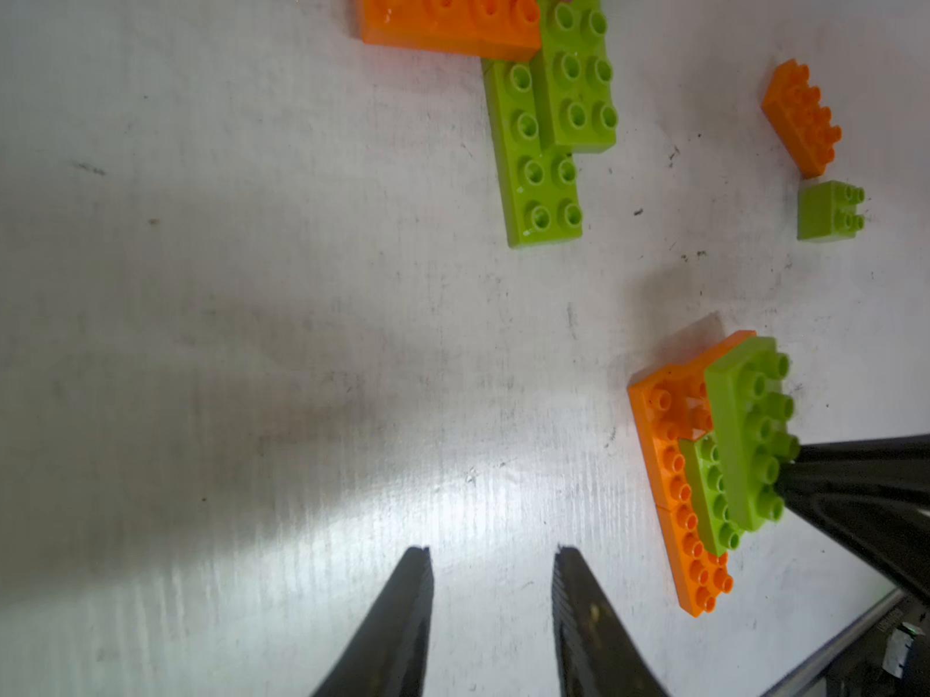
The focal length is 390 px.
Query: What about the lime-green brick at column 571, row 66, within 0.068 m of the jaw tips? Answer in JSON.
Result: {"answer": false}
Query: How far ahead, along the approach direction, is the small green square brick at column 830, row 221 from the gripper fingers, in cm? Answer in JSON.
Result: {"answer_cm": 18.5}
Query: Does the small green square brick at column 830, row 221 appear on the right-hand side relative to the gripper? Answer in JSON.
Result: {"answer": true}
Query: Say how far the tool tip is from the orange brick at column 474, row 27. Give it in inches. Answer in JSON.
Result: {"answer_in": 6.0}
